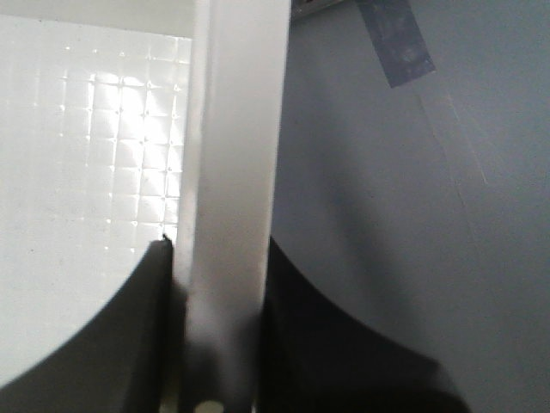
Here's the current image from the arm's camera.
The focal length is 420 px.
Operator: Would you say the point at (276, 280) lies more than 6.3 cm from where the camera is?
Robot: yes
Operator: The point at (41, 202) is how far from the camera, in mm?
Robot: 279 mm
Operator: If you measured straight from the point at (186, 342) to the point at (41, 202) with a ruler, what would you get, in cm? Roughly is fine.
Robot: 24 cm
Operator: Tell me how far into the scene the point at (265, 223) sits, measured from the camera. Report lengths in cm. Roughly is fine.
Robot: 9 cm
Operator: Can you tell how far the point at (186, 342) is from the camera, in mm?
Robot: 86 mm
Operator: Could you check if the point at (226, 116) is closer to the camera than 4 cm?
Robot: no
